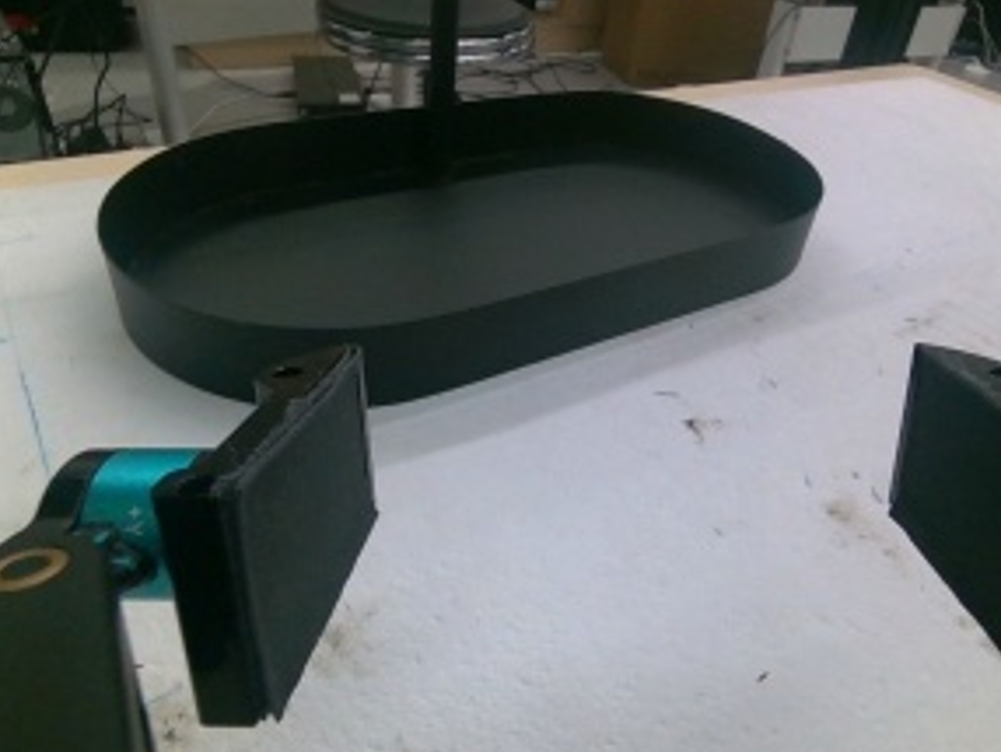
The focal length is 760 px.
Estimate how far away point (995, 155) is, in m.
0.49
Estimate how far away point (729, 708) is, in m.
0.17
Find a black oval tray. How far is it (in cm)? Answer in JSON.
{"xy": [649, 264], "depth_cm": 26.4}
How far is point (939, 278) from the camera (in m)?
0.35
